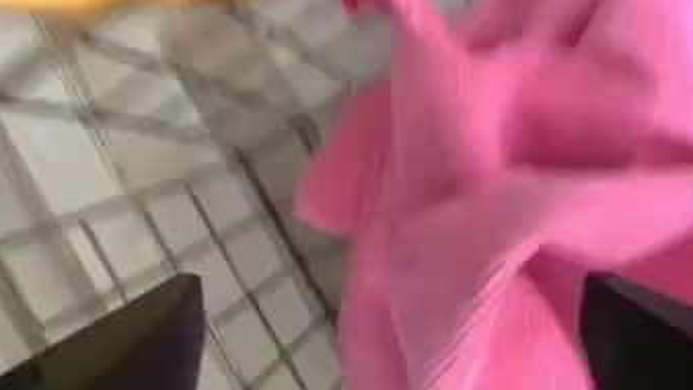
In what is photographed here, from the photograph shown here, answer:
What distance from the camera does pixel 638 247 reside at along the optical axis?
0.173 meters

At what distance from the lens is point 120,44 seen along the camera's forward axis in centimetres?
28.7

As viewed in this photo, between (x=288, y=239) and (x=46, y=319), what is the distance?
132mm

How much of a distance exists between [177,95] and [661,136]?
190mm

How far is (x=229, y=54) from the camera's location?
0.276 metres

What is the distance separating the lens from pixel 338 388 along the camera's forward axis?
28.2 cm

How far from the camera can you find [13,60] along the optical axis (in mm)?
301

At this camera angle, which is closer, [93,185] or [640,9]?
[640,9]

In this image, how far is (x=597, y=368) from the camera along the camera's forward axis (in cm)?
10.2

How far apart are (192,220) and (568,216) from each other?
0.175 metres

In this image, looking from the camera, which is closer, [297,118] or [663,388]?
[663,388]

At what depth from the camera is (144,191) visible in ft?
0.966

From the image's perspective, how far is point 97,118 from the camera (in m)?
0.295

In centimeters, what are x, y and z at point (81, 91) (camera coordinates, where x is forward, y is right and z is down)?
(29.5, -11.8, -4.6)

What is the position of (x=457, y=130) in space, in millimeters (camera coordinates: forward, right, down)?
(187, 31, -18)

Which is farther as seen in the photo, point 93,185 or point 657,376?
point 93,185

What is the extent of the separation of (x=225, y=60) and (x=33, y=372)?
0.723 feet

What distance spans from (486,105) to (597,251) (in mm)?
50

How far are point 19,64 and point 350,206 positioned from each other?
176mm

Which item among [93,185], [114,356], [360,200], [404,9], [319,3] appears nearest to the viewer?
[114,356]

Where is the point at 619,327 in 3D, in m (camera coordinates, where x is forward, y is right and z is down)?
(0.094, 0.038, 0.019)

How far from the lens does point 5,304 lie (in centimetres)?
32.2

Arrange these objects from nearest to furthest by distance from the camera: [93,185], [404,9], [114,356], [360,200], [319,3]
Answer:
1. [114,356]
2. [404,9]
3. [360,200]
4. [319,3]
5. [93,185]
